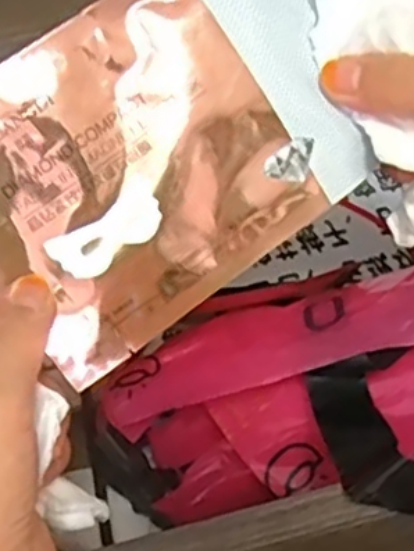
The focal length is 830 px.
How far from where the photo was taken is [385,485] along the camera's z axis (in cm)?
28.9

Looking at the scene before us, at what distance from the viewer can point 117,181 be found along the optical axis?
0.978 ft

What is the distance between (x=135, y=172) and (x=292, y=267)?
0.734 ft

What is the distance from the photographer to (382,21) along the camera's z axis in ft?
0.969

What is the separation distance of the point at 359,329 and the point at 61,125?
0.477 feet

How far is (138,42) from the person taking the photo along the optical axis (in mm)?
296

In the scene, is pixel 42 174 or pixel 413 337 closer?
pixel 42 174

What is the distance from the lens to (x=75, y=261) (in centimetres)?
29.4

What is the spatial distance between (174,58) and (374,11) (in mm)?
73

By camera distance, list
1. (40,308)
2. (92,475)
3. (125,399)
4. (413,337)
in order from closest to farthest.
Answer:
1. (40,308)
2. (413,337)
3. (125,399)
4. (92,475)

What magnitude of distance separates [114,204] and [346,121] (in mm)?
93

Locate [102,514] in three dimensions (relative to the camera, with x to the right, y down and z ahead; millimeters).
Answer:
(-39, 89, 304)

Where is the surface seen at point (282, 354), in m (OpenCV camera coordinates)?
(0.032, 0.034, 0.347)

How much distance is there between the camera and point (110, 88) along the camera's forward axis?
0.295m

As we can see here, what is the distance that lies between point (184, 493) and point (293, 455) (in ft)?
0.172

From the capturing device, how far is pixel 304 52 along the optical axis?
31.1 centimetres

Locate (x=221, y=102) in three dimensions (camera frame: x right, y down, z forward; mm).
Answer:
(5, -62, 303)

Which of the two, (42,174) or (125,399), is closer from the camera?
(42,174)

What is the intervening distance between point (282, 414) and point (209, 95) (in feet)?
0.462

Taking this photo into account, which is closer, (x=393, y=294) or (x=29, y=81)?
(x=29, y=81)

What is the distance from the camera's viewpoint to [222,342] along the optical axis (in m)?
0.371

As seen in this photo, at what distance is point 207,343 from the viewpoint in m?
0.374

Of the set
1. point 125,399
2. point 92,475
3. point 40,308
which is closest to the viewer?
point 40,308
